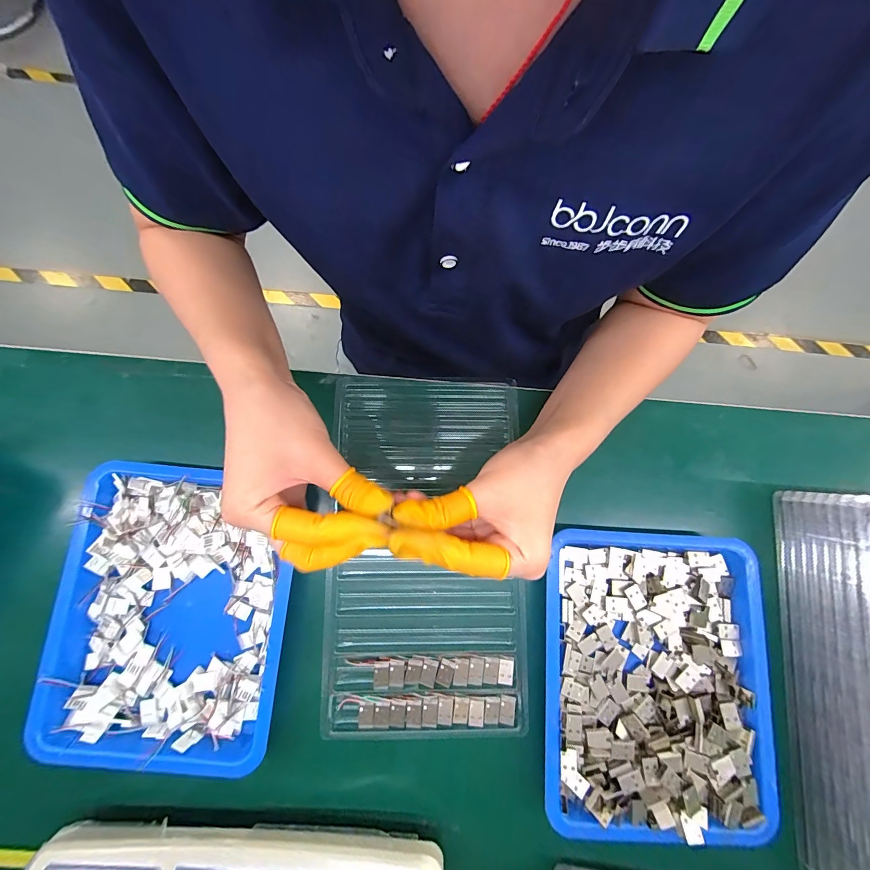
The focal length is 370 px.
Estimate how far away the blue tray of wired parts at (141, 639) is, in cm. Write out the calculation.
Opposite edges: (157, 463), (157, 774)
Physical span ≈ 23.9 cm
Apparent span = 774 - 463 = 311 px
Distance = focal length × physical span / apparent span = 370 × 23.9 / 311 = 28.4 cm
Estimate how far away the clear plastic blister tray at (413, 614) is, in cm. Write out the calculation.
Opposite edges: (425, 381), (422, 737)
Physical span ≈ 30.6 cm
Apparent span = √((425 - 422)² + (737 - 381)²) = 356 px
Distance = focal length × physical span / apparent span = 370 × 30.6 / 356 = 31.8 cm
